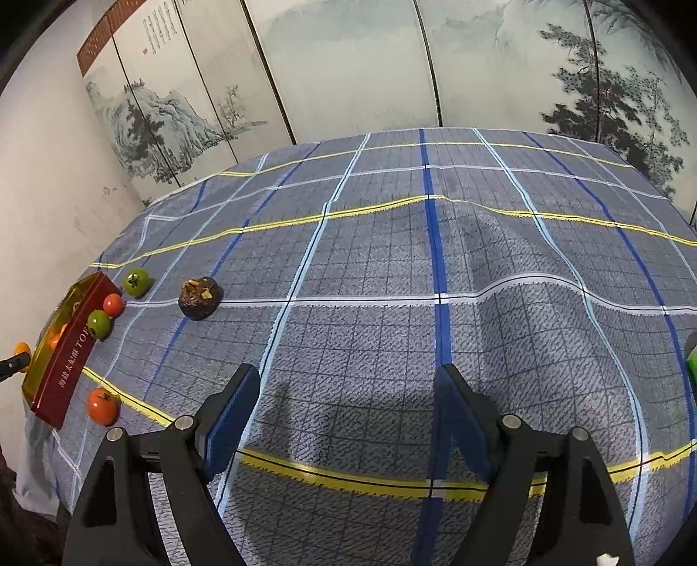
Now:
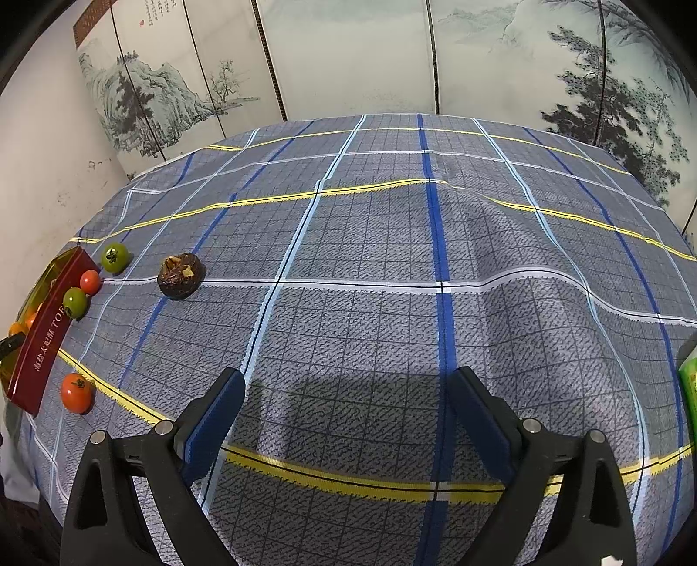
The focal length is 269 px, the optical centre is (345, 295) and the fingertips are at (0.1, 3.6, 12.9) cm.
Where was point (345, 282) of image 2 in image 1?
[350, 299]
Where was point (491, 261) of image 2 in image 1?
[485, 272]
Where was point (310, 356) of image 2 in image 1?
[317, 366]
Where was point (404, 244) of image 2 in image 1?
[405, 260]
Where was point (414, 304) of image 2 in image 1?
[413, 316]
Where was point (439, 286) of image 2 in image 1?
[437, 297]
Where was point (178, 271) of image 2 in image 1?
[197, 294]
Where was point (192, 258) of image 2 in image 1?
[210, 281]
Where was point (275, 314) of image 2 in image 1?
[287, 330]
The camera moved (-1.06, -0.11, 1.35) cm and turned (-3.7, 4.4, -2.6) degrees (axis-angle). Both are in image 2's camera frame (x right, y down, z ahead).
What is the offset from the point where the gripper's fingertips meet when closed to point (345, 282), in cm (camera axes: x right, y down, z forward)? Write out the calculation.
Same point in image 1: (350, 299)
Lens distortion: too large to triangulate
Depth ~ 16.3 cm
Right of the camera = (x - centre x) * depth / focal length = (345 - 345) * 16.3 / 269 = 0.0 cm
Down from the camera = (y - centre y) * depth / focal length = (282 - 295) * 16.3 / 269 = -0.8 cm
Offset = (right, down, depth) - fingertips = (0.0, -0.8, 16.3) - (0.1, 3.6, 12.9) = (-0.1, -4.4, 3.4) cm
Is that point where the fingertips would close? no
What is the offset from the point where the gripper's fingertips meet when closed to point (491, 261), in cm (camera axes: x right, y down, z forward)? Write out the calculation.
Same point in image 1: (485, 272)
Lens distortion: too large to triangulate
Depth ~ 14.1 cm
Right of the camera ~ 8.6 cm
Down from the camera ~ -2.0 cm
Offset = (right, down, depth) - fingertips = (8.6, -2.0, 14.1) - (0.1, 3.6, 12.9) = (8.5, -5.6, 1.2) cm
Is that point where the fingertips would close? no
